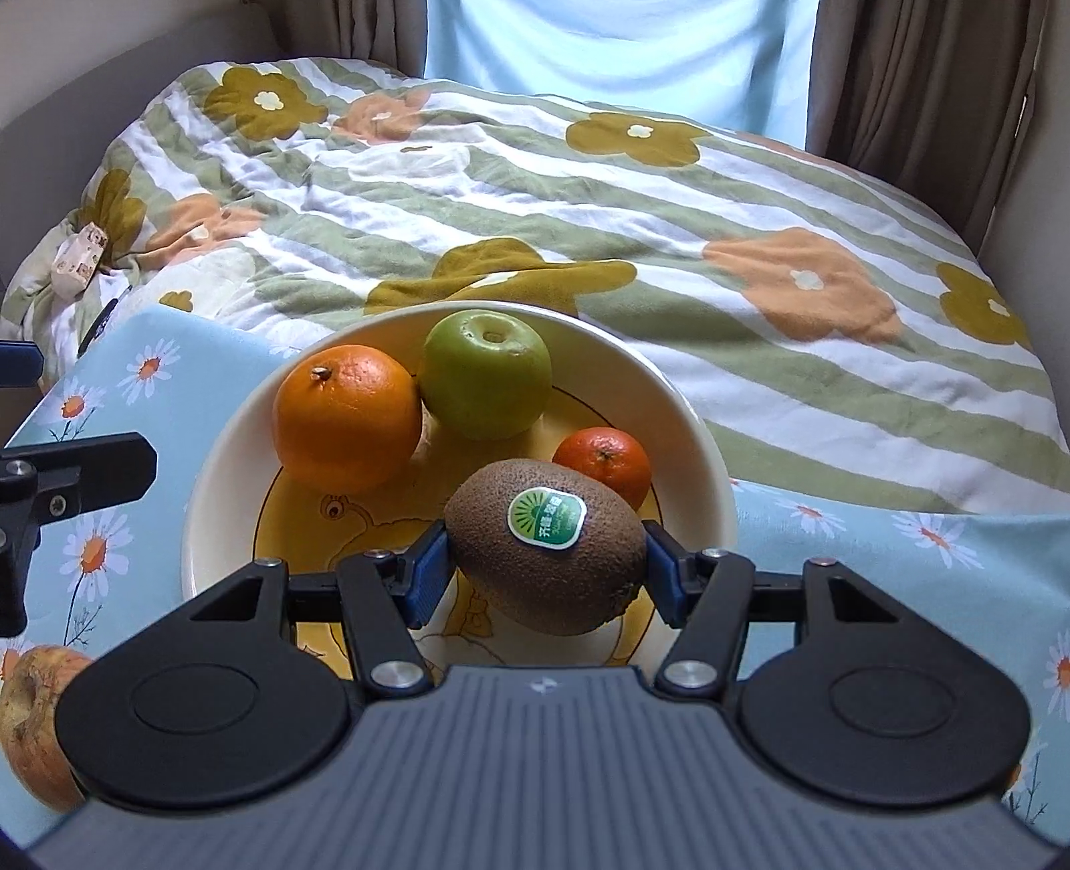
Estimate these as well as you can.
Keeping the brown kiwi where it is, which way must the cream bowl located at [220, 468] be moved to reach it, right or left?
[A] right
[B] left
[A]
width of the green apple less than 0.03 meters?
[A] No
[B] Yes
[A]
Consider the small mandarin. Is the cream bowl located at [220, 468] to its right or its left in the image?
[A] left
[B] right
[A]
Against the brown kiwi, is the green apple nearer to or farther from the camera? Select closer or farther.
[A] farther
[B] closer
[A]
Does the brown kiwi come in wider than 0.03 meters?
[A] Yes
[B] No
[A]
